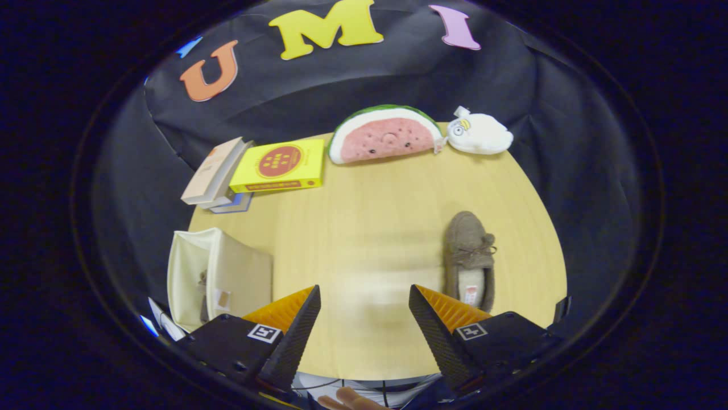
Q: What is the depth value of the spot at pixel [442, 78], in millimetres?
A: 478 millimetres.
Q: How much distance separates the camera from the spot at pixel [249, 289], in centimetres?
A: Close to 25.2 centimetres.
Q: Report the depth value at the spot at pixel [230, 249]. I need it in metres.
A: About 0.234 metres.
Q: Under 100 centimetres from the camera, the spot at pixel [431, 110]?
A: yes
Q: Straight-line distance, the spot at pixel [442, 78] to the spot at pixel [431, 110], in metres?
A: 0.175 metres
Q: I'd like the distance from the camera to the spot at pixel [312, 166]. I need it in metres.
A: It's roughly 0.433 metres from the lens.
